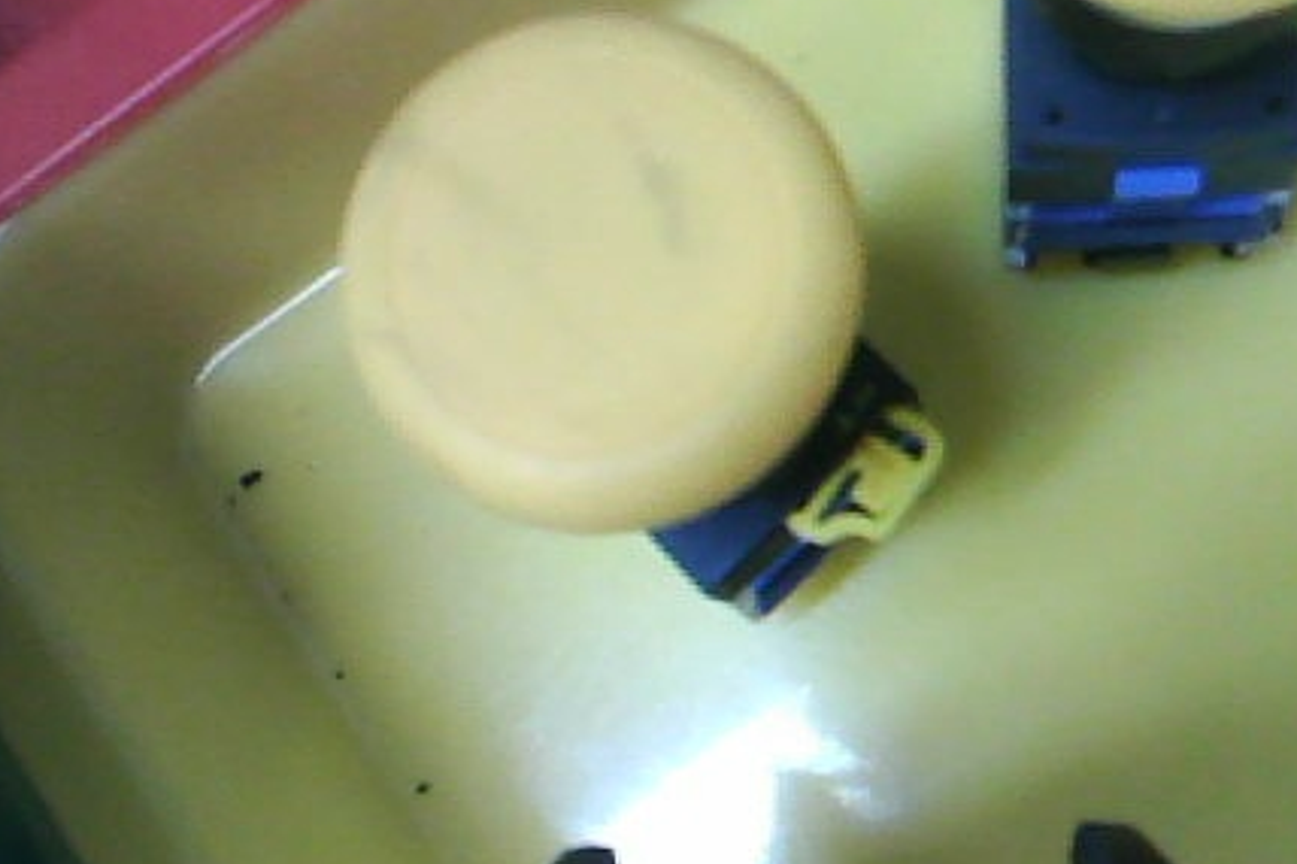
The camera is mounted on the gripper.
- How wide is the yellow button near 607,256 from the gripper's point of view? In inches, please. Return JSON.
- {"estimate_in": 1.5}
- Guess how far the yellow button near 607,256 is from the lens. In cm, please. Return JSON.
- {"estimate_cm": 10.7}
